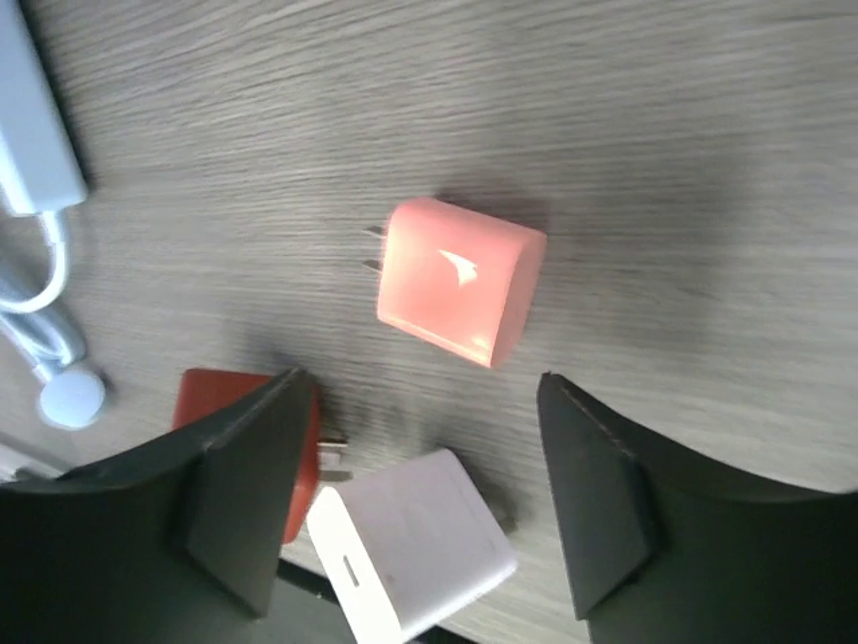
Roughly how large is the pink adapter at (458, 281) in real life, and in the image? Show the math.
True span ~ 4.8 cm
Opposite edges: (384, 259), (530, 304)
Apparent span = sqrt((530 - 384)**2 + (304 - 259)**2) = 153 px
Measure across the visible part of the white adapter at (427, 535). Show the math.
True span ~ 6.4 cm
Opposite edges: (329, 580), (488, 509)
Apparent span = sqrt((488 - 329)**2 + (580 - 509)**2) = 174 px
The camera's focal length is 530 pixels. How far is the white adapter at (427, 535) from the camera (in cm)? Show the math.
Depth = focal length * true span / apparent span = 530 * 6.4 / 174 = 19.5 cm
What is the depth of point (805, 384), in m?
0.141
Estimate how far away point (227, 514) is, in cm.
9.0
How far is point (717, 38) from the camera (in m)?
0.123
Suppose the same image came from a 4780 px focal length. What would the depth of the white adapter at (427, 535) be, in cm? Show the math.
Depth = focal length * true span / apparent span = 4780 * 6.4 / 174 = 175.8 cm
